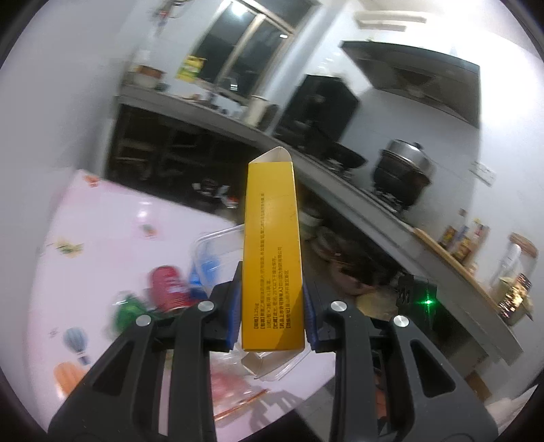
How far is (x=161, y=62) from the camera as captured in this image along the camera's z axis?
105.5 cm

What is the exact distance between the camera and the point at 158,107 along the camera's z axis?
911mm

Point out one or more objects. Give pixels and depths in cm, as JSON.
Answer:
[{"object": "yellow medicine carton", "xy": [272, 221], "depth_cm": 11.9}, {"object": "grey kitchen counter", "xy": [357, 204], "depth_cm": 74.3}, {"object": "red can", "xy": [168, 287], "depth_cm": 29.6}, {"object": "green wrapper", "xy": [129, 311], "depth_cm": 21.4}]

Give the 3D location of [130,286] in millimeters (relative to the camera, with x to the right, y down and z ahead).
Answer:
(-269, 132, 311)

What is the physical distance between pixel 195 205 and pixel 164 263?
1.023 m

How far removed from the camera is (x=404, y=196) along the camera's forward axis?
0.778 metres

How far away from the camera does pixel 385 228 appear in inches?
25.54

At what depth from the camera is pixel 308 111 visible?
4.780ft

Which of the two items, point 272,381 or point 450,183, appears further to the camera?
point 450,183

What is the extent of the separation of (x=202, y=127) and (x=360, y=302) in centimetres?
133.4

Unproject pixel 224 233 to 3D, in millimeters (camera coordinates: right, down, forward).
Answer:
(-152, 55, 646)

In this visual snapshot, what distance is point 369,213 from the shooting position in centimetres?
70.2

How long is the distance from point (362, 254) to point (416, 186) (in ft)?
1.641

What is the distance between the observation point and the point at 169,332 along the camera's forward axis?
63 millimetres

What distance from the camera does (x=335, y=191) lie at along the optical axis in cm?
82.6

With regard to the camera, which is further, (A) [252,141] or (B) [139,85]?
(A) [252,141]

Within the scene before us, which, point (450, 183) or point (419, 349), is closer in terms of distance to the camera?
point (419, 349)

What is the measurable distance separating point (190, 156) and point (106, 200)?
1.100 metres
